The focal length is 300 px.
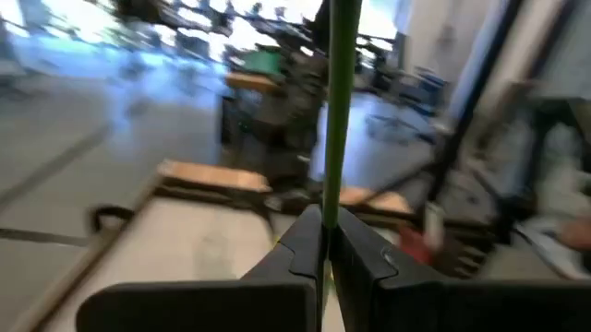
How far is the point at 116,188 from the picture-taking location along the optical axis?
2.268 meters

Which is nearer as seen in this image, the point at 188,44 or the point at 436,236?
the point at 436,236

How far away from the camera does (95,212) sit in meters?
0.686

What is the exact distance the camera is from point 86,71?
4325mm

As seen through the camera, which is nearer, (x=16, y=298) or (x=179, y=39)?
(x=16, y=298)

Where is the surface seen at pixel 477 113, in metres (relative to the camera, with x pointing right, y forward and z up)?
(0.382, 0.632, 0.117)

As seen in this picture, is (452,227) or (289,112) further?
(452,227)

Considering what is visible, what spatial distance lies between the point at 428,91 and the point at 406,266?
4.548 metres

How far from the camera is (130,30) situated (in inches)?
169.14

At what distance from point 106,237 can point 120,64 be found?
526.3 cm

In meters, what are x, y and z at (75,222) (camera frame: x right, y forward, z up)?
(-1.444, 1.915, -0.349)

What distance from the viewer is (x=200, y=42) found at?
429.2cm

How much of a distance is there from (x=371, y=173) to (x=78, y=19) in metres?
4.603

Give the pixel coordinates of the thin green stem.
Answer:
(327, 199)

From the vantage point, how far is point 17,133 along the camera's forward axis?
273.4cm

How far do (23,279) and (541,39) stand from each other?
13.187ft

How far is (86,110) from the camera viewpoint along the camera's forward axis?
10.978 ft

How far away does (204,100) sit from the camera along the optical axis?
4.102 metres
